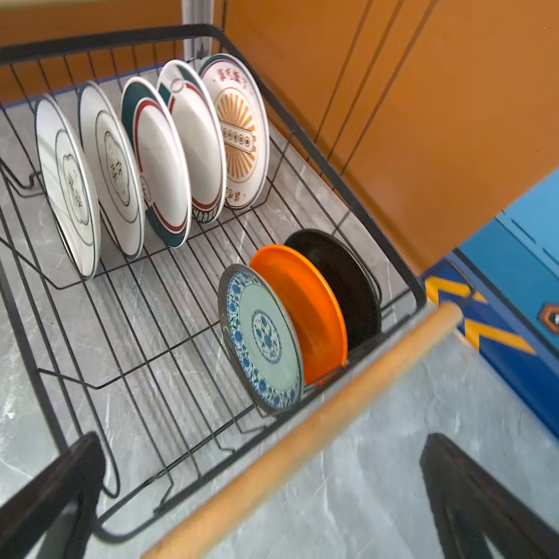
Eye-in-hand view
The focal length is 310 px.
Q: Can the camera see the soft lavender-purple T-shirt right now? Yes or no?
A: no
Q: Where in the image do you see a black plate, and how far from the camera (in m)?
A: (x=348, y=281), 0.308 m
